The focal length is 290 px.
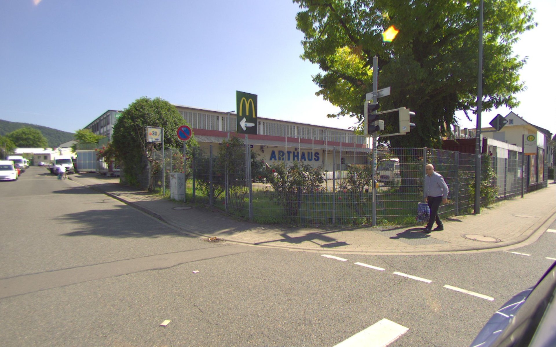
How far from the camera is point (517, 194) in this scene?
1586 cm

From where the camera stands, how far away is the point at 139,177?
1711 cm

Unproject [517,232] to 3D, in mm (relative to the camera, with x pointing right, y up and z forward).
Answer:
(5961, -1469, 7048)

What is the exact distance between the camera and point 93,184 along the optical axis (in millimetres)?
21326

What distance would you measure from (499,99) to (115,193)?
726 inches

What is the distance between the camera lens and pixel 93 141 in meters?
45.0

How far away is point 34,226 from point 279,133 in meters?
35.7

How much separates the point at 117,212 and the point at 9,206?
4.91 metres

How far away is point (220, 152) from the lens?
9351 millimetres

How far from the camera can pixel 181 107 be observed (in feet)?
106

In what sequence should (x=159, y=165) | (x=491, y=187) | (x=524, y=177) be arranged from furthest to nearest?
(x=524, y=177) > (x=159, y=165) > (x=491, y=187)

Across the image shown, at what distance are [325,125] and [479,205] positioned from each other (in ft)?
125

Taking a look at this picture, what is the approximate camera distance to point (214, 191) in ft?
36.6

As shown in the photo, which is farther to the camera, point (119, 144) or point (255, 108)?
point (119, 144)

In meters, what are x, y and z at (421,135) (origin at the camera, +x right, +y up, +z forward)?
(7.08, 1.63, 13.85)

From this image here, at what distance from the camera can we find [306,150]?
45232 mm

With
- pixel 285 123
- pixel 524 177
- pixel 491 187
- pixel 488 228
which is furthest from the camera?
pixel 285 123

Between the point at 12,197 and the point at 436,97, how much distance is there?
66.5ft

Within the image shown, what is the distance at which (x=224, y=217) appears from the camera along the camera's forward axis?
857 centimetres

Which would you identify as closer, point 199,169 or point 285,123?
point 199,169

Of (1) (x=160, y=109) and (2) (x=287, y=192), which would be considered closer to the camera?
(2) (x=287, y=192)

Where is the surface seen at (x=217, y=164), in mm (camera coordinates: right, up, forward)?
(-1973, 203, 9944)

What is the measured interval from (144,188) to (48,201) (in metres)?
4.84
